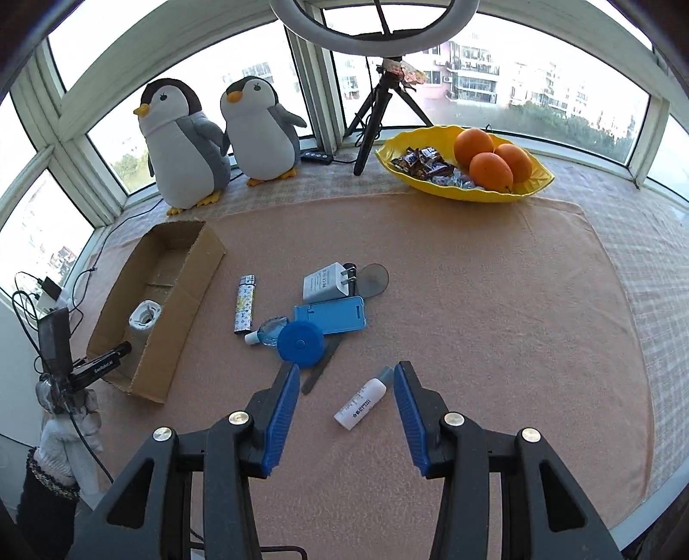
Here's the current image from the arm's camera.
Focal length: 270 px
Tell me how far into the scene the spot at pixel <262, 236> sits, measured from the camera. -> 38.3 centimeters
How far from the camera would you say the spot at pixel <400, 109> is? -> 43.4 centimeters
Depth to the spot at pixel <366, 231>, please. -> 35.4 centimeters
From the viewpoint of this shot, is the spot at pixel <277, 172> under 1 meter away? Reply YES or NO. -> YES
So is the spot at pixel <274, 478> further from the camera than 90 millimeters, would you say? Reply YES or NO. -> YES
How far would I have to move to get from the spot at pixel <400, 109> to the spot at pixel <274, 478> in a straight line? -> 63.3 centimeters
